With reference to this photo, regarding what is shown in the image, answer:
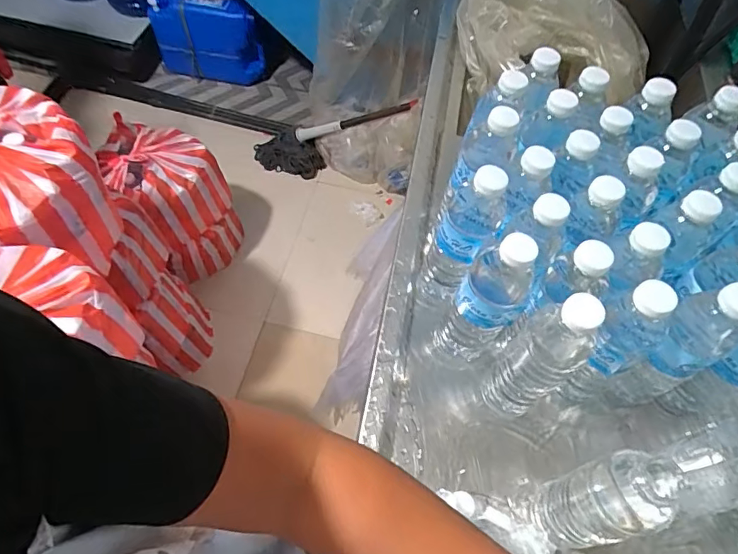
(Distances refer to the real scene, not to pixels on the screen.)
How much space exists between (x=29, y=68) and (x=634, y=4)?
240.9 cm

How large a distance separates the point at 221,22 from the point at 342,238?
3.321ft

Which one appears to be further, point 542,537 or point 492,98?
point 492,98

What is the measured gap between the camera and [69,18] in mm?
2210

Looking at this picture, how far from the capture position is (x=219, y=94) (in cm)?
216.6

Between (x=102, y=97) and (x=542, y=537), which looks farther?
(x=102, y=97)

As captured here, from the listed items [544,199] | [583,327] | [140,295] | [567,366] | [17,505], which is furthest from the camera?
[140,295]

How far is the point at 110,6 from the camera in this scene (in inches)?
85.80

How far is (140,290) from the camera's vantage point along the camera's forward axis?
1040 mm

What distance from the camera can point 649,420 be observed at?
21.85 inches

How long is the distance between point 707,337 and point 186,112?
2.121 m

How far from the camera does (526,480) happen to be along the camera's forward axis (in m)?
0.533

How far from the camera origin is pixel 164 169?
4.291ft

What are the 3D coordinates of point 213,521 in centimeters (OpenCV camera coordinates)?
(-9.5, 15.0, 29.8)

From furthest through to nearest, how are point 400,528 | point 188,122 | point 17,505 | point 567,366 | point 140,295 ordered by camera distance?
point 188,122
point 140,295
point 567,366
point 400,528
point 17,505

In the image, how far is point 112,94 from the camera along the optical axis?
2066 mm

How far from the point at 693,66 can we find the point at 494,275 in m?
0.797

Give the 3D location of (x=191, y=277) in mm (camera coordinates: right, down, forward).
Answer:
(-543, 1, 1494)

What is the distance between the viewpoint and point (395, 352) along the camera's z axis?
0.577m

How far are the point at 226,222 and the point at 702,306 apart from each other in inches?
51.15

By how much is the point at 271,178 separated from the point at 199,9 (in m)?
0.764

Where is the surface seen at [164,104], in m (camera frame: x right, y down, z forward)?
(-0.874, -0.737, 2.085)

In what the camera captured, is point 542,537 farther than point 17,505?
Yes
